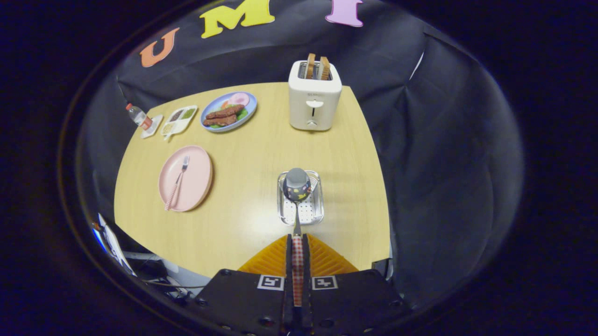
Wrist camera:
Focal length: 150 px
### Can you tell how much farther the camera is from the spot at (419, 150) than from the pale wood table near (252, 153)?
23.2 centimetres

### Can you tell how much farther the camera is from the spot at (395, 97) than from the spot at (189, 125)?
25.2 centimetres

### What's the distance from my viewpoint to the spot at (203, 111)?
41.3 centimetres

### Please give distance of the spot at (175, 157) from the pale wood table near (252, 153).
26.8 centimetres

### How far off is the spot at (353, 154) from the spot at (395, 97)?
66.3 centimetres

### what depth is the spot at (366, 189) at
37.6 centimetres

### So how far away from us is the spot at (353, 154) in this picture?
42.1 centimetres

